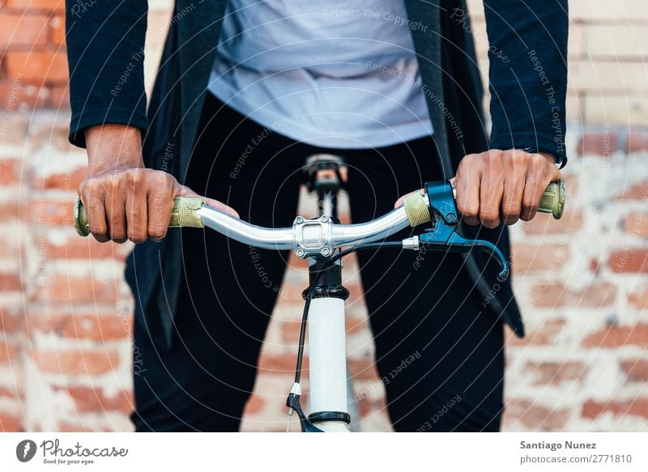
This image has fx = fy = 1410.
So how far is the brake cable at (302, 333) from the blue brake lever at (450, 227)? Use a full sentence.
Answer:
distance from the brake cable at (302, 333) to the blue brake lever at (450, 227) is roughly 0.20 metres
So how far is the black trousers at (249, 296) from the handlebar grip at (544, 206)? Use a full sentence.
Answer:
distance from the black trousers at (249, 296) to the handlebar grip at (544, 206) is roughly 0.49 metres
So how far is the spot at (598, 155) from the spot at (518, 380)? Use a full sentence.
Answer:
distance from the spot at (598, 155) to the spot at (518, 380) is roughly 0.39 metres
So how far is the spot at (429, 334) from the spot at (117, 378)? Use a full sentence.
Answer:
distance from the spot at (429, 334) to the spot at (117, 378) is roughly 0.71 metres
